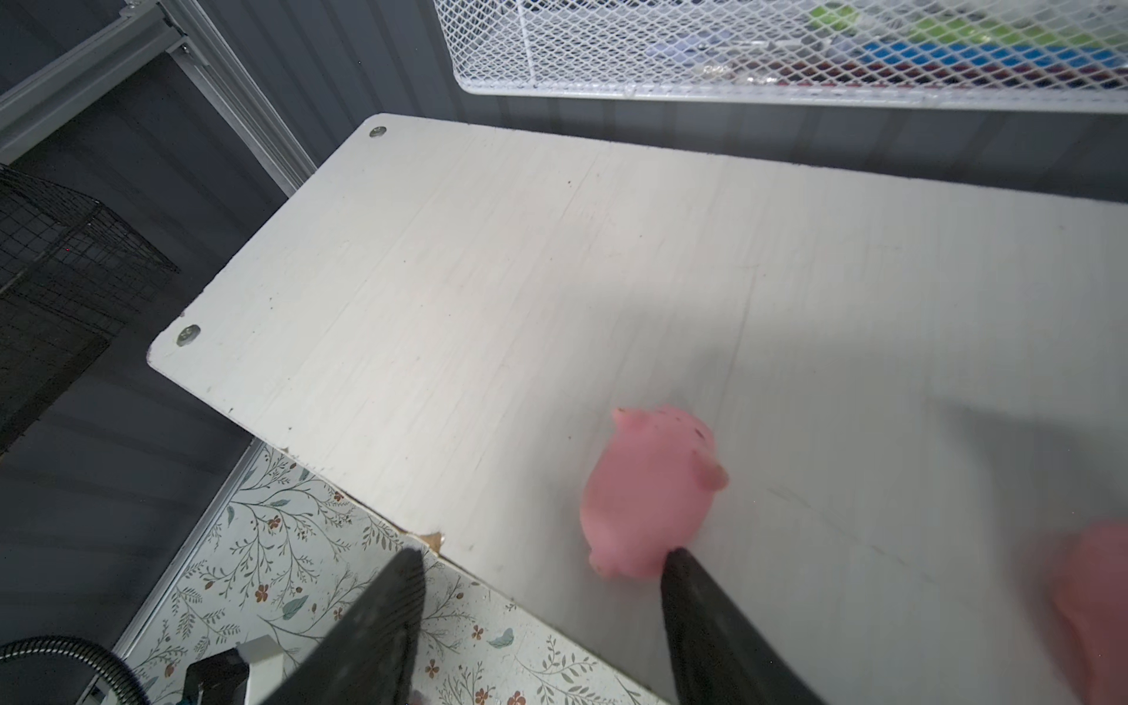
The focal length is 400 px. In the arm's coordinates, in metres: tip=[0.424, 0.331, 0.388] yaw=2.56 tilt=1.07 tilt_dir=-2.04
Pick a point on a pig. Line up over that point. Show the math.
Pig: at (652, 489)
Going straight down, the gripper lands at: (557, 580)
Offset right in the image ~ 0.030 m
Offset up in the image ~ 0.017 m
Image right, in the arm's axes = (cos(yaw), sin(yaw)) = (cos(2.56), sin(2.56)) = (-0.836, 0.549)
Image up, in the arm's axes = (-sin(yaw), cos(yaw)) = (-0.549, -0.836)
Move = offset right * image right + offset up * image up = 0.030 * (-0.836, 0.549) + 0.017 * (-0.549, -0.836) = (-0.034, 0.002) m
New position = tip + move = (0.424, 0.331) + (-0.034, 0.002) = (0.390, 0.333) m
Distance to move = sqrt((-0.034)**2 + 0.002**2) = 0.034 m
Lined up before moving (within 0.02 m)? 0.034 >= 0.02, so no
